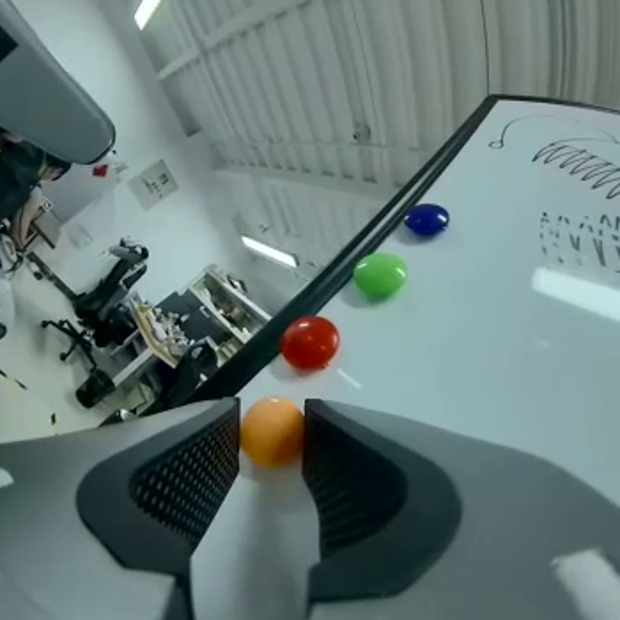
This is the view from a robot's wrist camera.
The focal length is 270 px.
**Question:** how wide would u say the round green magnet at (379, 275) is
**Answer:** 0.028 meters

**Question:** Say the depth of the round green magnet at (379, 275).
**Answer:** 0.141 meters

